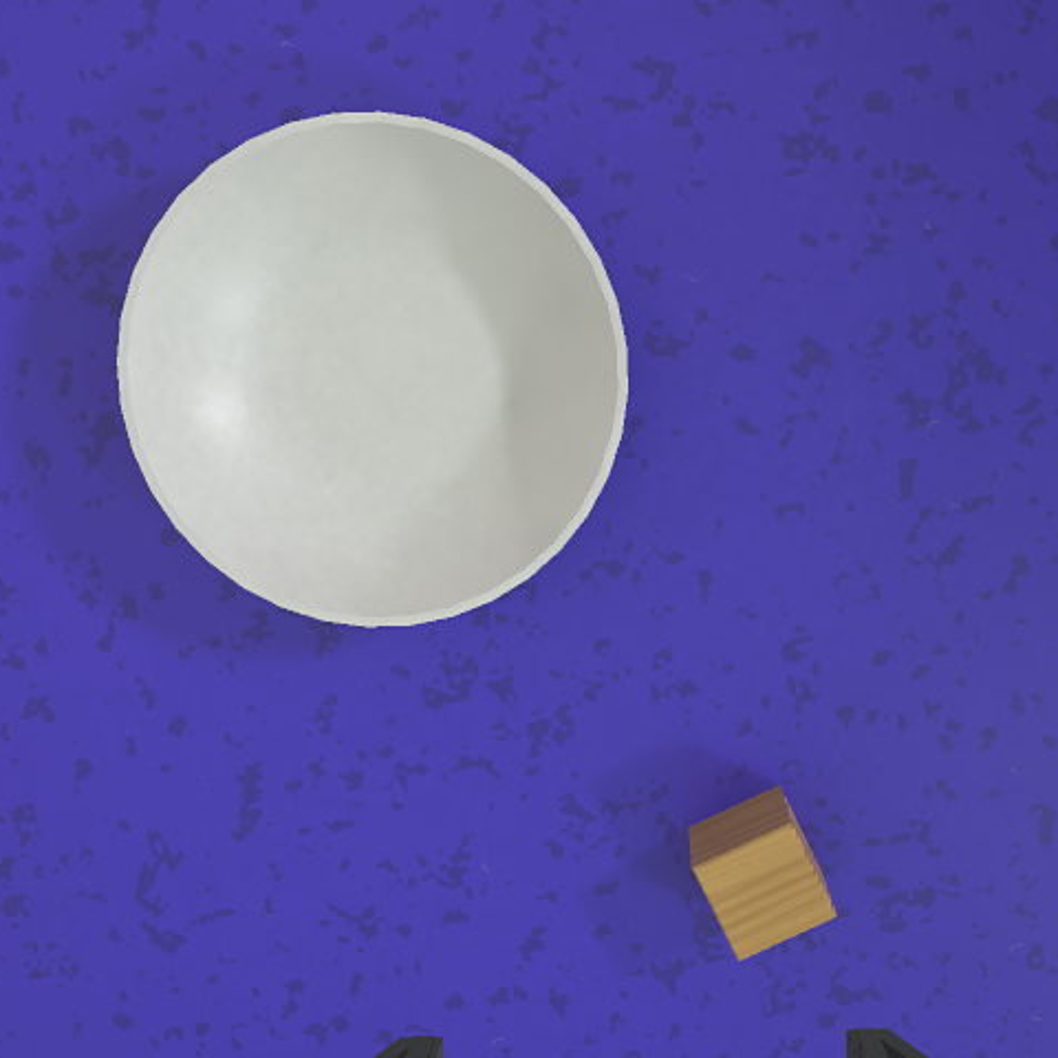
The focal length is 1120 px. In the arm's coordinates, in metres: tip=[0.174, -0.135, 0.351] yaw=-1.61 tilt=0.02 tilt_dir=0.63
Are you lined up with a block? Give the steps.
Block: at (759, 873)
Where the gripper would land: (650, 603)
Gap right in the image ≈ 0.034 m
Gap up in the image ≈ -0.082 m
Image right, in the arm's axes = (cos(yaw), sin(yaw)) = (cos(-1.61), sin(-1.61)) = (-0.039, -0.999)
Image up, in the arm's axes = (-sin(yaw), cos(yaw)) = (0.999, -0.039)
Move = gap right * image right + gap up * image up = 0.034 * (-0.039, -0.999) + (-0.082) * (0.999, -0.039) = (-0.083, -0.031) m
Target = tip + move = (0.174, -0.135) + (-0.083, -0.031) = (0.091, -0.166) m
Length of the move = sqrt((-0.083)^2 + (-0.031)^2) = 0.089 m
Lined up (within 0.02 m)? 0.089 >= 0.02, so no
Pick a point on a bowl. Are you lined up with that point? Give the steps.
Bowl: at (373, 369)
Where the gripper would land: (650, 603)
Gap right in the image ≈ -0.091 m
Gap up in the image ≈ 0.079 m
Image right, in the arm's axes = (cos(yaw), sin(yaw)) = (cos(-1.61), sin(-1.61)) = (-0.039, -0.999)
Image up, in the arm's axes = (-sin(yaw), cos(yaw)) = (0.999, -0.039)
Move = gap right * image right + gap up * image up = -0.091 * (-0.039, -0.999) + 0.079 * (0.999, -0.039) = (0.082, 0.088) m
Target = tip + move = (0.174, -0.135) + (0.082, 0.088) = (0.256, -0.047) m
Length of the move = sqrt(0.082^2 + 0.088^2) = 0.120 m
Lined up (within 0.02 m)? 0.120 >= 0.02, so no
